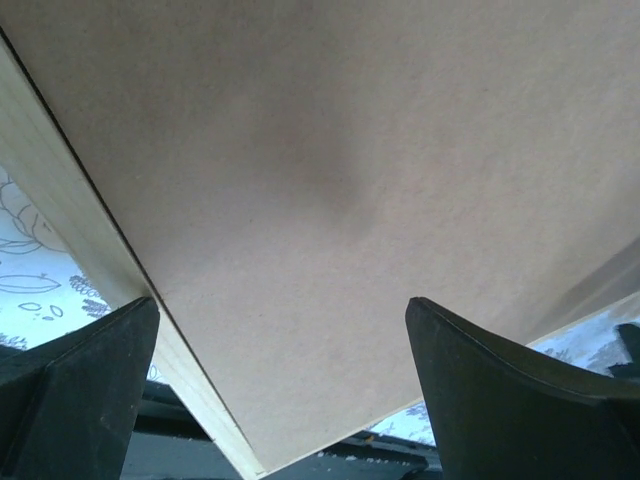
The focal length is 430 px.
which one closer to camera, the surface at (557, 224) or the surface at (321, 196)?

The surface at (321, 196).

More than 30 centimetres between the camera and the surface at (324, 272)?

No.

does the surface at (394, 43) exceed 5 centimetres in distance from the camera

Yes.

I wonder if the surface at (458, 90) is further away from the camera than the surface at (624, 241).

No.

